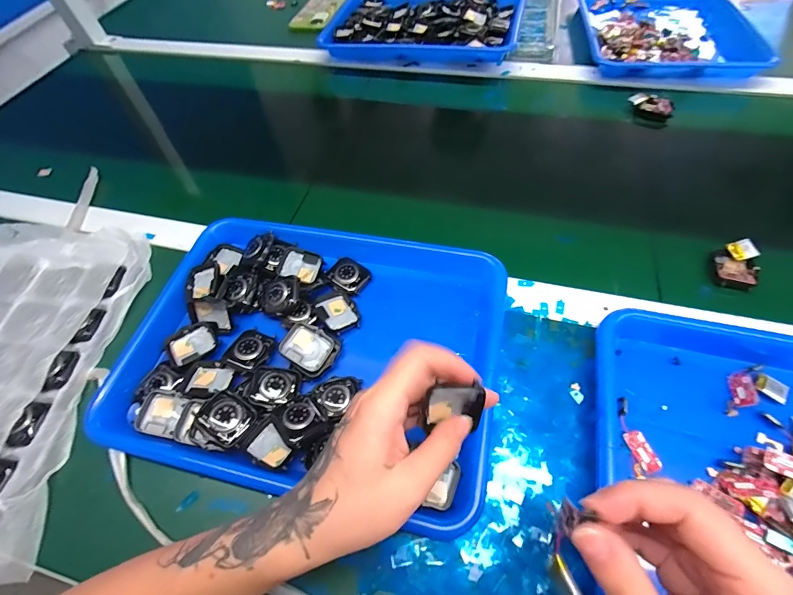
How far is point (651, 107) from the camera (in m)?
0.526
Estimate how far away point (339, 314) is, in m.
0.370
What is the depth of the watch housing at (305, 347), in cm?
35.1
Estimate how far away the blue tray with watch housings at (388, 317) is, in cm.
35.8
